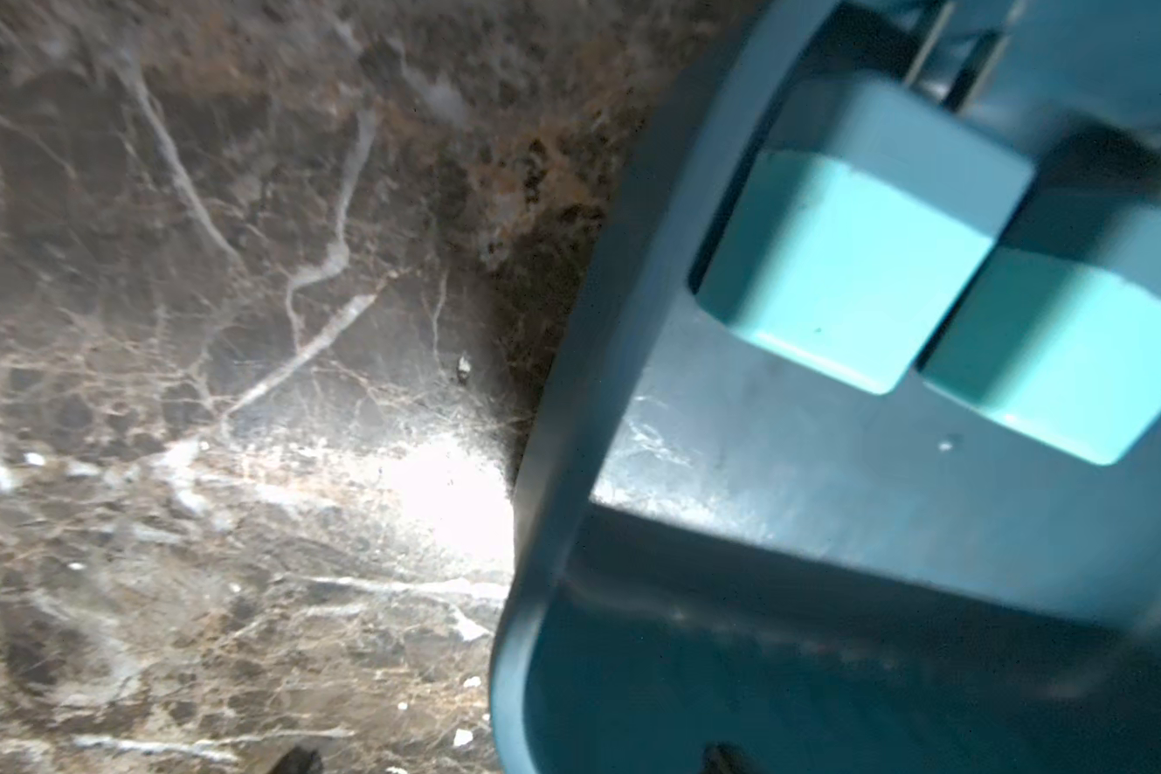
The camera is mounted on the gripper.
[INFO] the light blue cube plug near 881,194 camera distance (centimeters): 10.2
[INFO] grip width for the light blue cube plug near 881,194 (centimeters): 4.5
